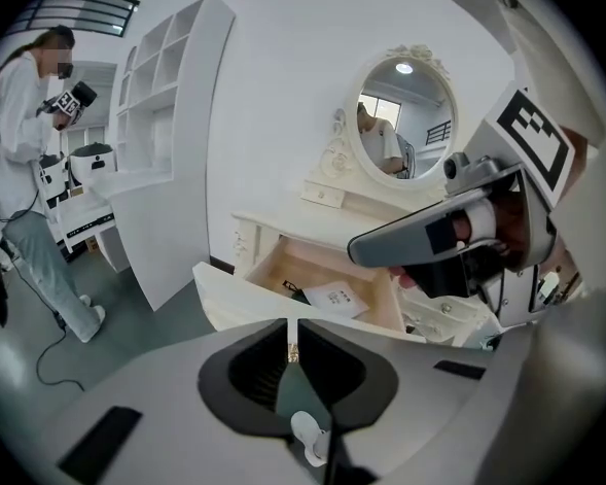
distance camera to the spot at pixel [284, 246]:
0.462 m
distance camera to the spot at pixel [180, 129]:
0.551 m
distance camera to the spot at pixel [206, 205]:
0.941 m
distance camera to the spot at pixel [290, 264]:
0.457 m
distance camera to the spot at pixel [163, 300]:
0.750 m
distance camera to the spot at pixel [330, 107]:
0.550 m
